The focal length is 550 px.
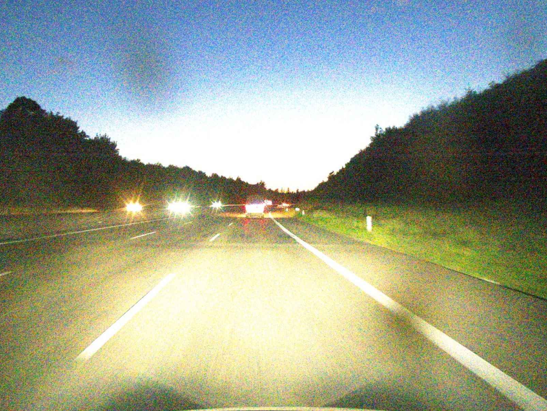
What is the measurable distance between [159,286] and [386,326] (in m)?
4.47

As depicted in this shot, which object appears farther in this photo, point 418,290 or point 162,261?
point 162,261

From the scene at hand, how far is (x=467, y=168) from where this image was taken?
33.6m

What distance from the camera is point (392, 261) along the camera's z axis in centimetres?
1507

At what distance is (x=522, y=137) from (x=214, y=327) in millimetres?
25851

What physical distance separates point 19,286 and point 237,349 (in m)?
5.51

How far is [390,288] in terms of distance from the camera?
10245mm

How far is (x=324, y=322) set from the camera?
7.18 metres

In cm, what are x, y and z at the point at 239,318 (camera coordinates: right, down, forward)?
(-45, 145, 746)

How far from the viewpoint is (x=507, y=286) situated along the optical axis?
10619mm

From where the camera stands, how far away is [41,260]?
13.7m

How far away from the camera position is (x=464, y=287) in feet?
34.3

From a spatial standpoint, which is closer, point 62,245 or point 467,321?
point 467,321

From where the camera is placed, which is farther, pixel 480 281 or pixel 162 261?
pixel 162 261

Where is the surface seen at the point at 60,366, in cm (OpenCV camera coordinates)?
(-195, 140, 501)

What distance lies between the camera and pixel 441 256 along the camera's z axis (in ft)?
52.4

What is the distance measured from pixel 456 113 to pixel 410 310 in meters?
43.1

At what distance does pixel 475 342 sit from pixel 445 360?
0.95 meters

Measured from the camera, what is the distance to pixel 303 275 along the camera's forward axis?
1170 centimetres

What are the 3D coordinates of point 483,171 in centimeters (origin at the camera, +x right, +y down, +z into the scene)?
(1086, -167, 2875)

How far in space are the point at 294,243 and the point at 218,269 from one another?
9.36m

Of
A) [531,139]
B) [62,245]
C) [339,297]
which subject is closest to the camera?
[339,297]

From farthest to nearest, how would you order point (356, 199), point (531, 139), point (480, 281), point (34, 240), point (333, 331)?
point (356, 199) → point (531, 139) → point (34, 240) → point (480, 281) → point (333, 331)
